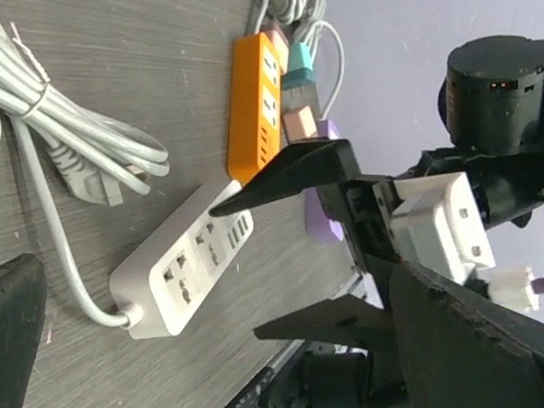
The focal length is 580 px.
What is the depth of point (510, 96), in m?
0.309
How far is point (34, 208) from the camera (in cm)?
31.3
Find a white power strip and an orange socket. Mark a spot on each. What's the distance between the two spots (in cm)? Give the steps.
White power strip: pixel (168, 274), depth ≈ 36.7 cm
Orange socket: pixel (255, 106), depth ≈ 54.2 cm
Difference in the image plane ≈ 14.9 cm
Depth difference = 54.2 - 36.7 = 17.5 cm
Straight-line distance = sqrt(difference in the image plane^2 + depth difference^2) = sqrt(14.9^2 + 17.5^2) = 23.0 cm
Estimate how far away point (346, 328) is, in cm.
37.0
